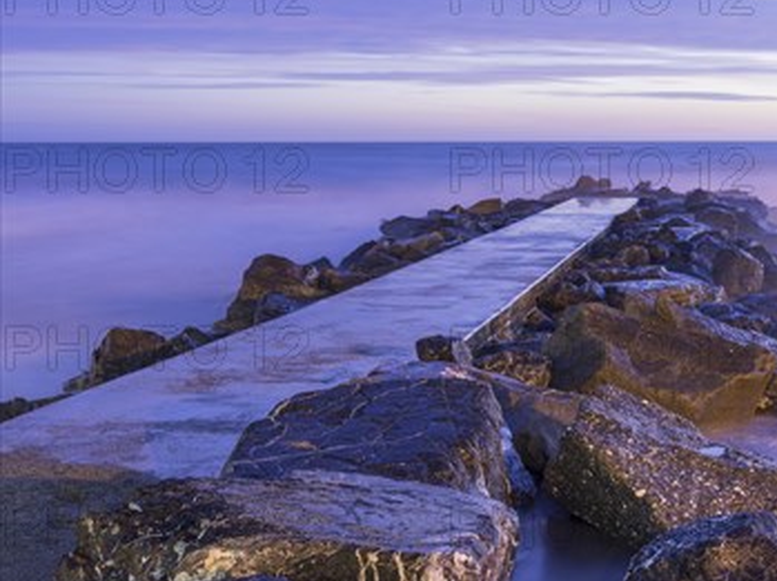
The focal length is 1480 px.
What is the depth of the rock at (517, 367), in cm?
590.2
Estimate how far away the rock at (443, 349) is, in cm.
540.6
